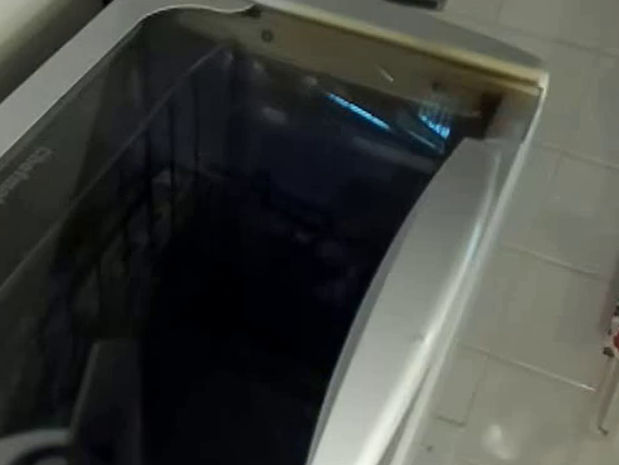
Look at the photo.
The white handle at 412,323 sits 0.25 metres from the camera.
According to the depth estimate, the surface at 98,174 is 0.40 metres from the camera.
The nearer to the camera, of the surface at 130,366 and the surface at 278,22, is the surface at 130,366.
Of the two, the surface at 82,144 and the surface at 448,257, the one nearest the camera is the surface at 448,257.
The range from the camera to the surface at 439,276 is 0.26 metres.
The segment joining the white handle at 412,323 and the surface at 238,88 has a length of 0.18 metres.
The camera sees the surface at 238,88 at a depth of 0.40 metres.
